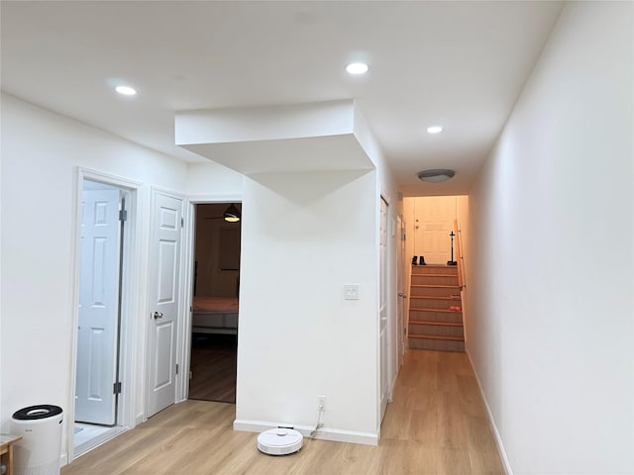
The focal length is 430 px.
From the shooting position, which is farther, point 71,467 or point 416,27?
point 71,467

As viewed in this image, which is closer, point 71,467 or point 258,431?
point 71,467

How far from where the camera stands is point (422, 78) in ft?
7.45

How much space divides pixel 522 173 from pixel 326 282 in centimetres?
169

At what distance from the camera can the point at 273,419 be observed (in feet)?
11.6

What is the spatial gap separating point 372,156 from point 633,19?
218cm

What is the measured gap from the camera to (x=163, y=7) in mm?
1650

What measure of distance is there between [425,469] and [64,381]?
2541 mm

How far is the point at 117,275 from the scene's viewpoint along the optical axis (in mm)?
3676

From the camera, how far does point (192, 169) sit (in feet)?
14.5

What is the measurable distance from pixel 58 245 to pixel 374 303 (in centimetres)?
230

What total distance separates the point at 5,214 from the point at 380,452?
2952mm

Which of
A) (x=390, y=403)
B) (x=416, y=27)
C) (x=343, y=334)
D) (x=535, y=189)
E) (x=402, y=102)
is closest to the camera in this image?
(x=416, y=27)

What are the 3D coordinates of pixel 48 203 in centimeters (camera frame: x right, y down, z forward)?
(-177, -22, 282)

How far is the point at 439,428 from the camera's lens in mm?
3643

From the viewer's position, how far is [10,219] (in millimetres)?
2562

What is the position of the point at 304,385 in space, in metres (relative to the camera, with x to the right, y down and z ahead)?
(-0.10, 1.20, 3.49)

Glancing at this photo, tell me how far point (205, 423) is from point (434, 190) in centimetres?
426

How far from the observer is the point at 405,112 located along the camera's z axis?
110 inches

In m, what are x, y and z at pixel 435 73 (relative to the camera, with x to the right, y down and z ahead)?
(0.61, -0.84, 2.21)

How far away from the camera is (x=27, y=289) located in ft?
8.77

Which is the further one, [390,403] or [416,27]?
[390,403]

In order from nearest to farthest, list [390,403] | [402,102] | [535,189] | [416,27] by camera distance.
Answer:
[416,27] → [535,189] → [402,102] → [390,403]
